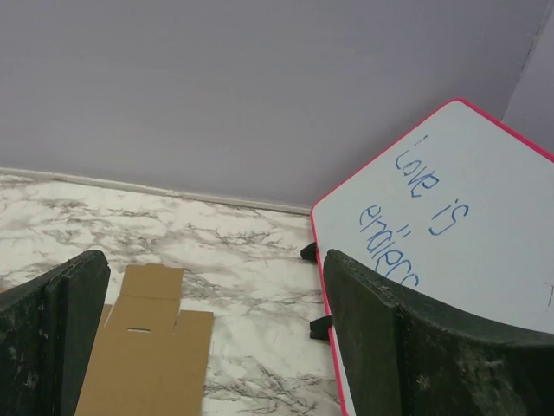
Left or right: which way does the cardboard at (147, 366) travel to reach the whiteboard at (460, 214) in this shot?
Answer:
right
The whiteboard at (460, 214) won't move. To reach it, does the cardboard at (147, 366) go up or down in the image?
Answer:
up
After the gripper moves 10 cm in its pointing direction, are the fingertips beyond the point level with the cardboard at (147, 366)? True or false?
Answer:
true
